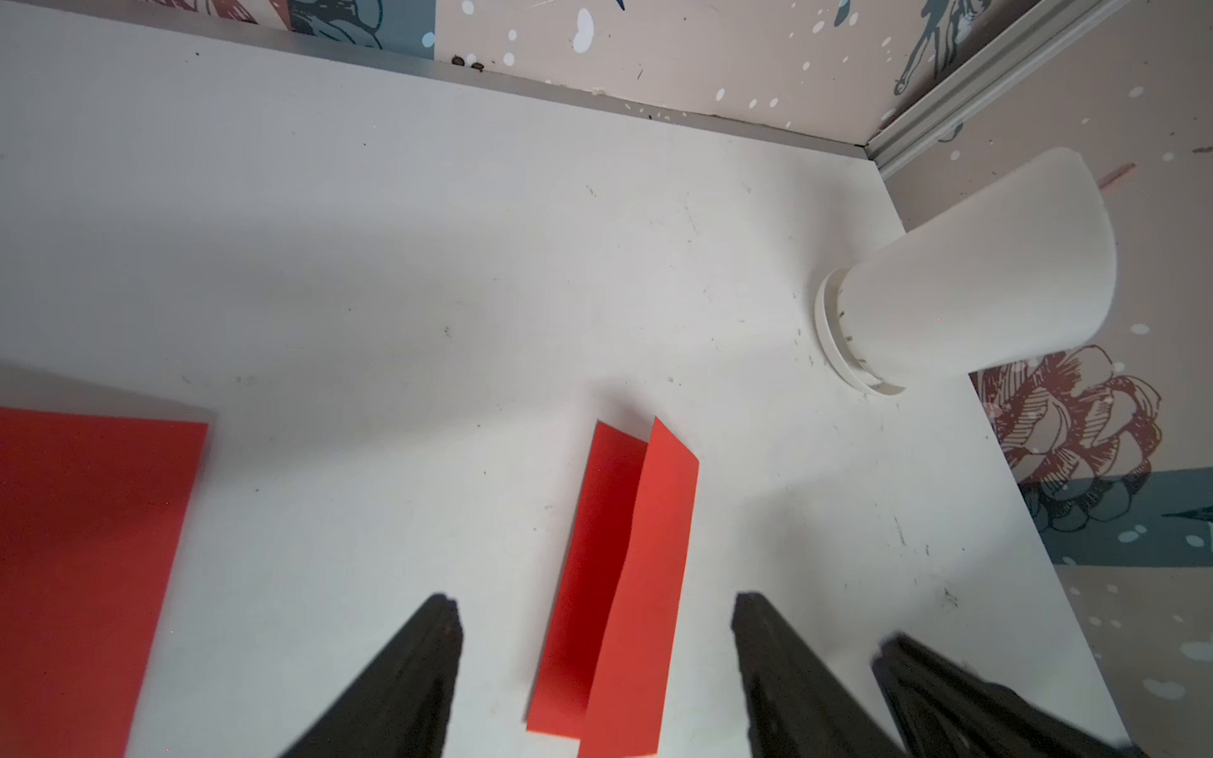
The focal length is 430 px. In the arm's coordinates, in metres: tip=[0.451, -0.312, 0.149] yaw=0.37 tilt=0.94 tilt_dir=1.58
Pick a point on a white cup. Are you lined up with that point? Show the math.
White cup: at (971, 275)
Spot straight below the gripper: (478, 582)
Gap right in the picture ≈ 0.271 m
Gap up in the picture ≈ 0.166 m
Picture right, in the arm's axes = (cos(yaw), sin(yaw)) = (cos(0.37), sin(0.37)) = (0.932, 0.362)
Picture up, in the arm's axes = (-sin(yaw), cos(yaw)) = (-0.362, 0.932)
Move = gap right × picture right + gap up × picture up = 0.271 × (0.932, 0.362) + 0.166 × (-0.362, 0.932) = (0.192, 0.253) m
New position = tip + move = (0.451, -0.312) + (0.192, 0.253) = (0.643, -0.059) m
Length of the move = √(0.192² + 0.253²) = 0.318 m
Lined up (within 0.02 m)? 0.318 ≥ 0.02, so no
